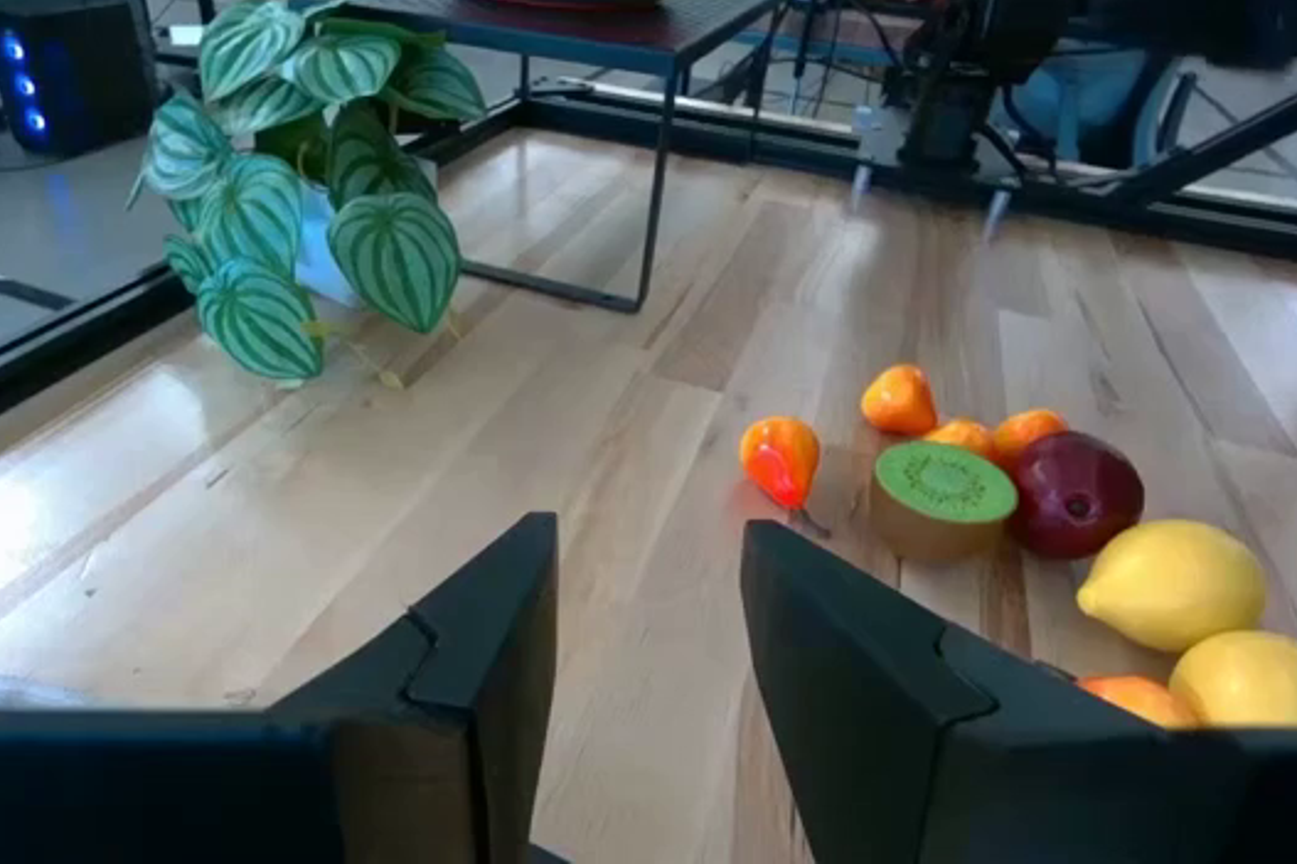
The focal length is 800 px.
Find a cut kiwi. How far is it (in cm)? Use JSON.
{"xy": [946, 498], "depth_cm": 28.3}
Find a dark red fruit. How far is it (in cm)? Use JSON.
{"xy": [1076, 478], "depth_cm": 28.7}
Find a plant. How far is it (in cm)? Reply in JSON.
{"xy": [311, 75], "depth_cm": 35.4}
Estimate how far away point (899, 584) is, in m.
0.290
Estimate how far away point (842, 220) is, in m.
0.601
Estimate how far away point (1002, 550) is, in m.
0.308
